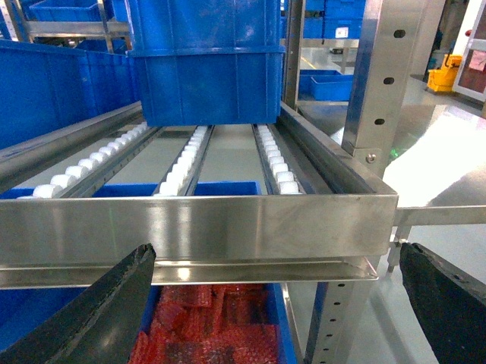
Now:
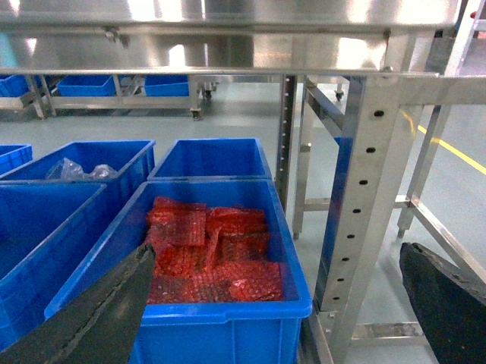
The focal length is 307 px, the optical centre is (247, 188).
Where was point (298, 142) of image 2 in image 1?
hidden
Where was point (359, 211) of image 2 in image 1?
[339, 304]
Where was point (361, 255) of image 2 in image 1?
[343, 329]
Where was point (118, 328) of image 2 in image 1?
on the gripper
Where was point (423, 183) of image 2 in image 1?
[409, 227]
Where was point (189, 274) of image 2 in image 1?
[199, 338]
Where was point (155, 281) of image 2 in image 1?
[171, 347]
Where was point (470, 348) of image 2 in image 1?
on the gripper
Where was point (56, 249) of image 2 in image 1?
hidden
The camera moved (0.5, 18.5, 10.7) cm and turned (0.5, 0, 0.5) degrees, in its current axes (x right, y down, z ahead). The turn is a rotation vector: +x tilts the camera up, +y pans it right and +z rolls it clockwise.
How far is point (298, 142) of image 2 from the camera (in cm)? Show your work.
Match in image 1: hidden, so can't triangulate
Estimated depth ≈ 106.6 cm
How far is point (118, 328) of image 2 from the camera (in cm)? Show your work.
Match in image 1: it moves with the camera, so can't triangulate
Estimated depth ≈ 7.8 cm
